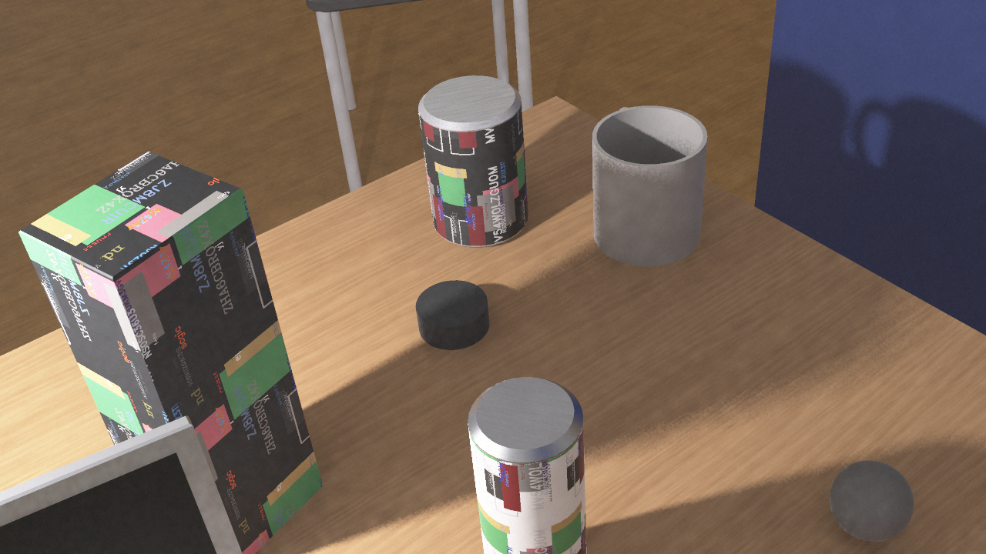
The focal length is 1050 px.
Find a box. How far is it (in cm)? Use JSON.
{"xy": [181, 329], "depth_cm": 48.7}
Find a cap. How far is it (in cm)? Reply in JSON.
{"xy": [453, 315], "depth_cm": 70.7}
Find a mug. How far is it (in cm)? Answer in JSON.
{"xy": [648, 195], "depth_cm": 72.4}
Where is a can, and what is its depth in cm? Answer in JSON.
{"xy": [474, 160], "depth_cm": 74.1}
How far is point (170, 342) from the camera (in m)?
0.484
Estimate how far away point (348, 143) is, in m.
2.180
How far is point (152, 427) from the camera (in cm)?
51.7
